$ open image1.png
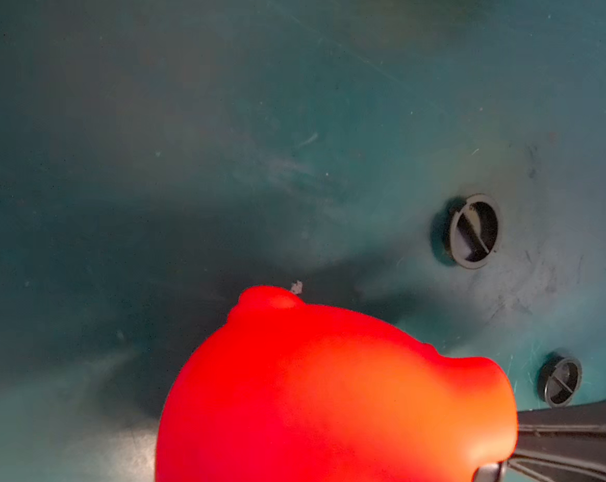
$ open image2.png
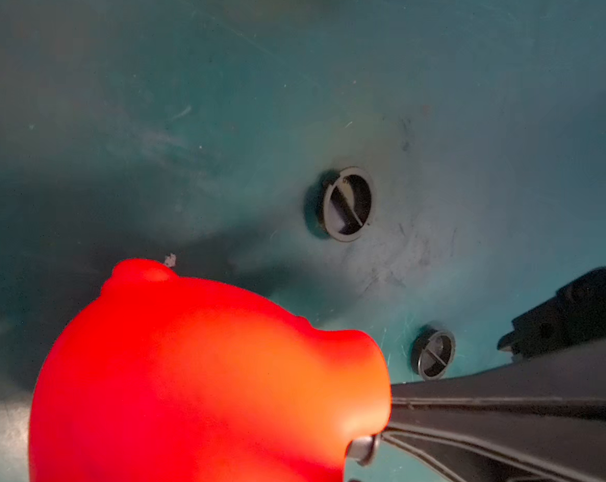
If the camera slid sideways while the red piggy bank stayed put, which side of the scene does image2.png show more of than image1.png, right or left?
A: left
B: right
B
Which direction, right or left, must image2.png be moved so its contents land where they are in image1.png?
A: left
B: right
B
